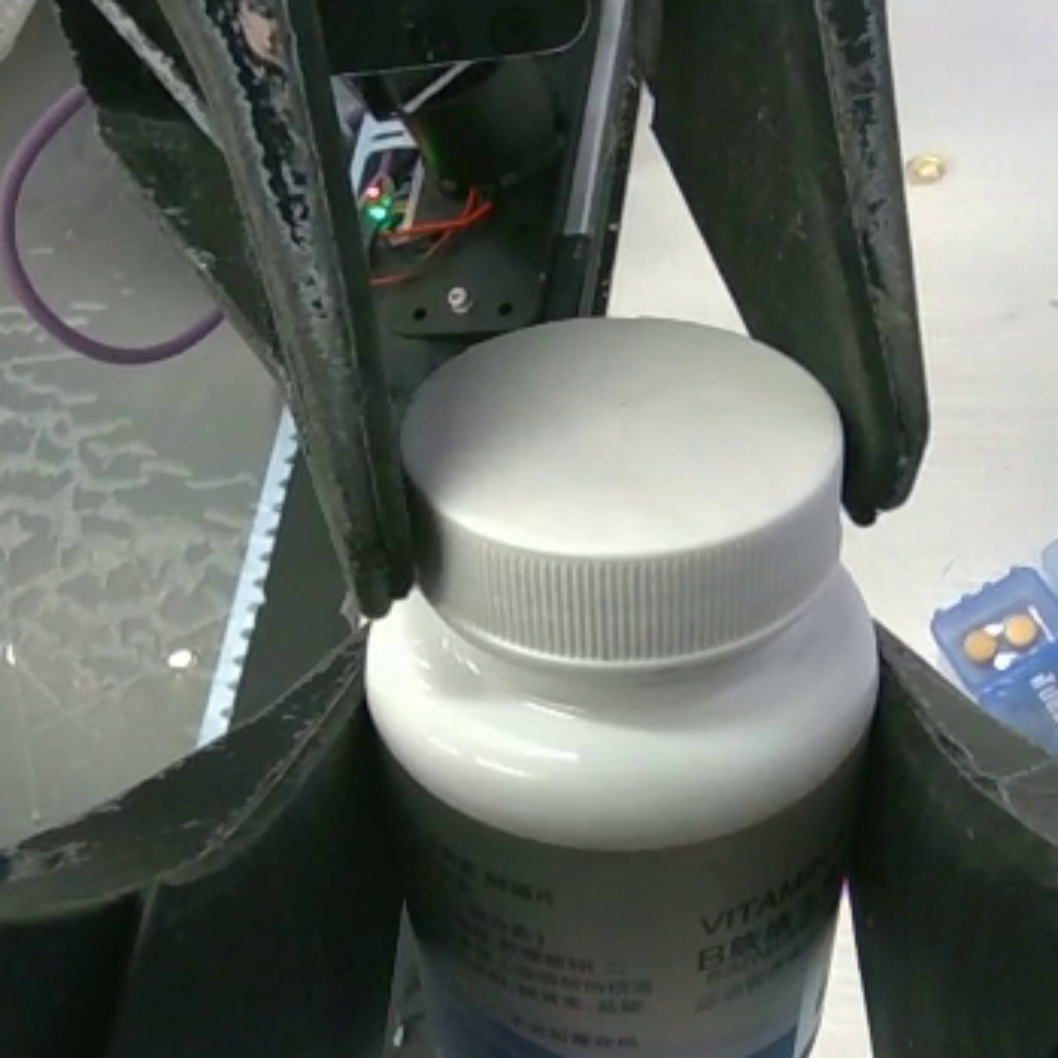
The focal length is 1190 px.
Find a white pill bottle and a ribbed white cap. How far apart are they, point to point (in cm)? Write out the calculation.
White pill bottle: pixel (622, 683), depth ≈ 9.3 cm
Ribbed white cap: pixel (622, 477), depth ≈ 9.3 cm
Difference across the image ≈ 1.6 cm
Depth difference = 9.3 - 9.3 = 0.0 cm
Straight-line distance = √(difference across the image² + depth difference²) = √(1.6² + 0.0²) = 1.6 cm
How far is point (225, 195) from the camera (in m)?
0.121
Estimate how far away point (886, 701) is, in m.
0.116
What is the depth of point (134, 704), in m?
0.472
